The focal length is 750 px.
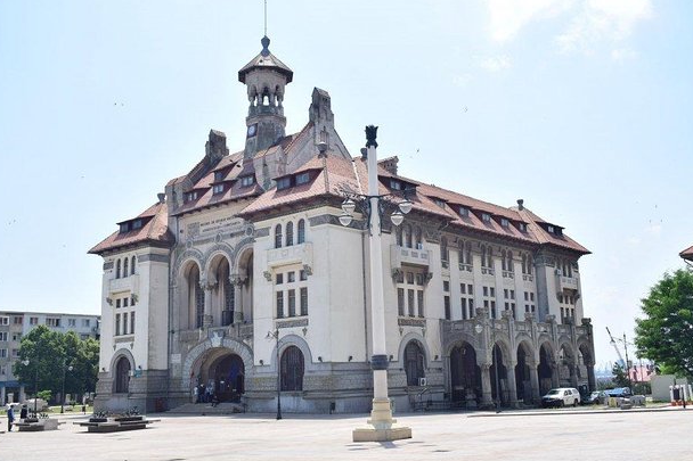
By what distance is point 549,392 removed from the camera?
58817 millimetres

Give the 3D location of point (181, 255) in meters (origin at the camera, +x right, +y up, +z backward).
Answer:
(-13.39, -2.04, -60.76)

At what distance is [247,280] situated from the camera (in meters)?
56.8

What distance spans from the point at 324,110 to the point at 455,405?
82.7 feet

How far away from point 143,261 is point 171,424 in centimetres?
2147

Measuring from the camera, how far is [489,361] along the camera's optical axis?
53.4 metres

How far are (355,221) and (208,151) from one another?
70.3ft

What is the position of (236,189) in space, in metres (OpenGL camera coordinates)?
(-8.54, 3.19, -58.03)

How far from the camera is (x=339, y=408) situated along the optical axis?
46.9 m

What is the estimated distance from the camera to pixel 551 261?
234 ft

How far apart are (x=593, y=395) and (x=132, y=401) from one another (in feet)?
122

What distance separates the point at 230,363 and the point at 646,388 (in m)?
40.7

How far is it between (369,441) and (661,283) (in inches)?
1570

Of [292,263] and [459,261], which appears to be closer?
[292,263]

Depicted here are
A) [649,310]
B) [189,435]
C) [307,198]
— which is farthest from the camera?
[649,310]

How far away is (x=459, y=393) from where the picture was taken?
5678cm

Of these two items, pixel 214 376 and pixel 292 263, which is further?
pixel 214 376

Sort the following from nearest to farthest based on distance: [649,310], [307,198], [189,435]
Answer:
[189,435]
[307,198]
[649,310]

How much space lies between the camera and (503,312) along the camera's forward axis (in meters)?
58.6

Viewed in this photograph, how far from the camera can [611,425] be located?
2906cm

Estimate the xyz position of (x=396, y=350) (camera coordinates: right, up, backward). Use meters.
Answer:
(3.41, -8.23, -51.36)

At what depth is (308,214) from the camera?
164 feet

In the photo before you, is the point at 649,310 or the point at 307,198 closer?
the point at 307,198
